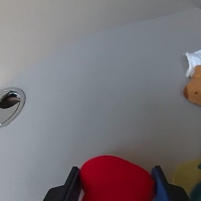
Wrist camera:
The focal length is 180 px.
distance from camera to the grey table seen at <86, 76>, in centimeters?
20.8 centimeters.

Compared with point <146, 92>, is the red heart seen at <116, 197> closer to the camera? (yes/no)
Yes.

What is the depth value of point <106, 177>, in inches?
3.8 inches.

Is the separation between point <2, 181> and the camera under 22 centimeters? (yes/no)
Yes.

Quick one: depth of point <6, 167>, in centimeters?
13.1 centimeters.

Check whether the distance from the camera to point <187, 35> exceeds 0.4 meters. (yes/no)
No.

